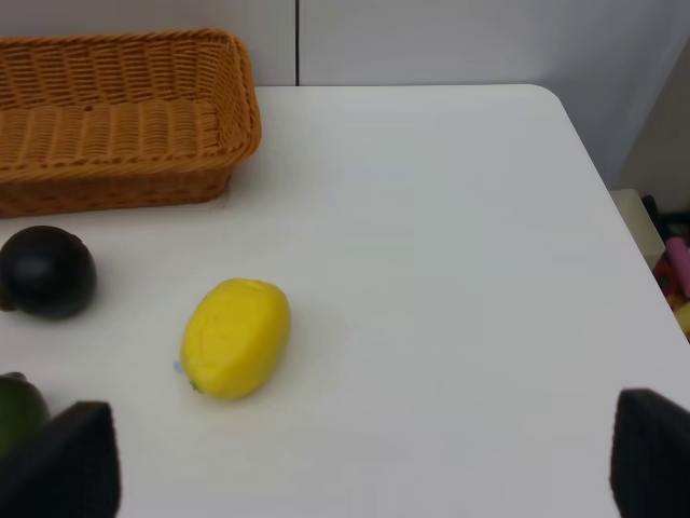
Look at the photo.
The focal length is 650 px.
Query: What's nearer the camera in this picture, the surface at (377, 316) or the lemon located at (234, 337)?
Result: The lemon located at (234, 337) sits closer.
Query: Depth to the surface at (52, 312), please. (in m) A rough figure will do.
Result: Roughly 0.44m.
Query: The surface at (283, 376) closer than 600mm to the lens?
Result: Yep.
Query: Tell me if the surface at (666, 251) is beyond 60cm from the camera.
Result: Yep.
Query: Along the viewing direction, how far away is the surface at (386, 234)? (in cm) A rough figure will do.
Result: Estimated at 54cm.
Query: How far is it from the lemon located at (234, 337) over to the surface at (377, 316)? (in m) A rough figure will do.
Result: I'd say 0.12m.
